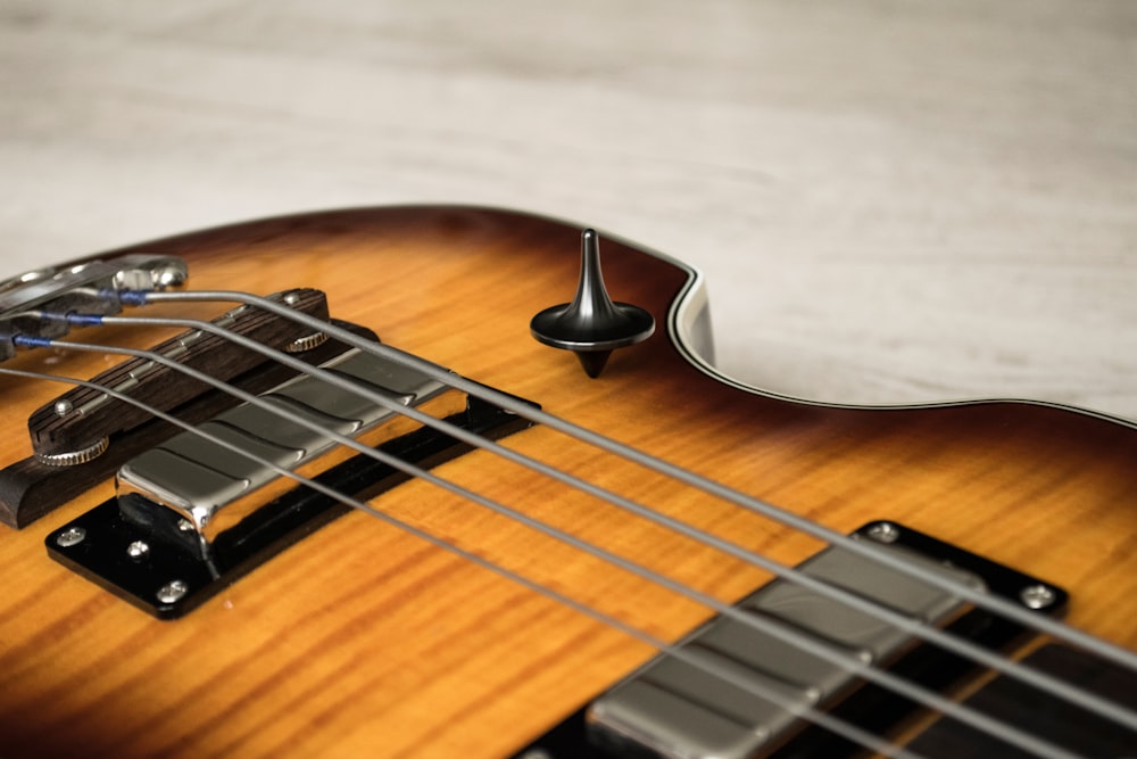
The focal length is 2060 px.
1. How far away does the chrome pickup cover at column 267, row 438 sit from the point where this was shot? Report lengths in centimetres. Tell me briefly.
Estimated at 40.4 cm.
2. Estimate depth: the point at column 183, row 620. Report lengths in centimetres. Answer in a sentence.
It's 37.7 cm away.
3. How far is the point at column 630, row 643 from me, looking through this camera? Report lengths in centimetres. Answer in a sentence.
I'd estimate 36.0 cm.
4. Please compute the straight-line distance between the point at column 489, row 514 and the chrome pickup cover at column 267, row 438. Report lengths in centimetres. Tell me briefly.
About 4.7 cm apart.
5. whats closer to the camera the point at column 479, row 239 or the point at column 489, row 514
Tell me briefly.
Should be the point at column 489, row 514.
